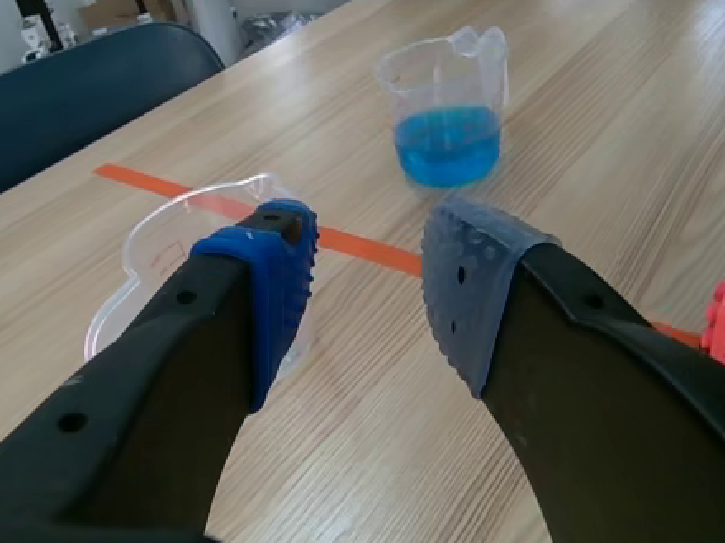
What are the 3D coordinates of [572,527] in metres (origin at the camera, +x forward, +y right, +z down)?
(0.112, 0.034, 0.042)

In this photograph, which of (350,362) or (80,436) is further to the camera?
(350,362)

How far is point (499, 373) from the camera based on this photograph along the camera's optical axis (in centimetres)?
12.9

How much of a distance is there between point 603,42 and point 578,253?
362 millimetres

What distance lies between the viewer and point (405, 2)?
2.970 ft

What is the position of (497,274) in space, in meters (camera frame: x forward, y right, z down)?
(0.121, 0.024, 0.000)

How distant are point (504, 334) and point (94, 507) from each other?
0.081 metres

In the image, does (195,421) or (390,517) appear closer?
(195,421)

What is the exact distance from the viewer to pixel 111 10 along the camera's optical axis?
2497mm

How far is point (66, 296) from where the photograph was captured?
0.450 m

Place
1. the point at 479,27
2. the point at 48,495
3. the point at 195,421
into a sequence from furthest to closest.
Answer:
1. the point at 479,27
2. the point at 195,421
3. the point at 48,495

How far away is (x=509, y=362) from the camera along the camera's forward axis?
0.125m

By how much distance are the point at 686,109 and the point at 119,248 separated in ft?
1.499

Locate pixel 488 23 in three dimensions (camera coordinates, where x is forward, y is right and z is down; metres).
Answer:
(0.770, 0.148, -0.295)

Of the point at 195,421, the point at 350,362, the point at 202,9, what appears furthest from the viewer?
the point at 202,9

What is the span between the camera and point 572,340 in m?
0.104

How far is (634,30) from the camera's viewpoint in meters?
0.674

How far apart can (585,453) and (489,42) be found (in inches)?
16.51

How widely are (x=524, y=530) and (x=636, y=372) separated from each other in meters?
0.199

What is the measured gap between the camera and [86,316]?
42.8 centimetres

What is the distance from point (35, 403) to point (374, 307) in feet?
0.675

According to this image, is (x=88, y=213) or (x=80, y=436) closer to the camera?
(x=80, y=436)

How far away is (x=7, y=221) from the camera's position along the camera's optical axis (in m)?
0.561
